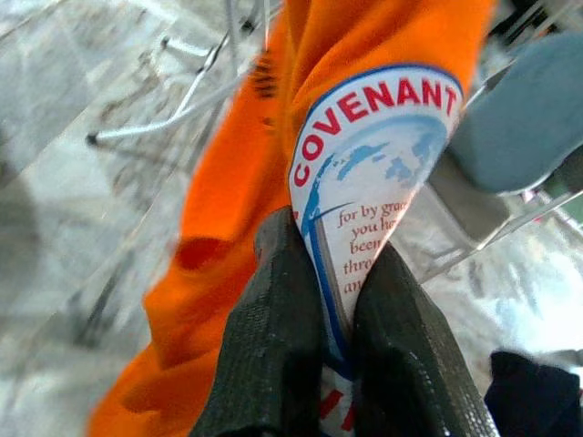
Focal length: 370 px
depth from camera for the spot at pixel [27, 76]
Report lengths in centimeters. Round it.
Answer: I'd estimate 104 centimeters.
depth from camera for the spot at pixel [89, 53]
Report lengths in centimeters. Round it.
Answer: I'd estimate 117 centimeters.
depth from camera for the spot at pixel [127, 111]
Report lengths in centimeters. Round it.
Answer: I'd estimate 114 centimeters.
depth from camera for the spot at pixel [354, 398]
Report lengths in centimeters. Round it.
Answer: I'd estimate 6 centimeters.
depth from camera for the spot at pixel [128, 141]
Report lengths in centimeters. Round it.
Answer: I'd estimate 110 centimeters.
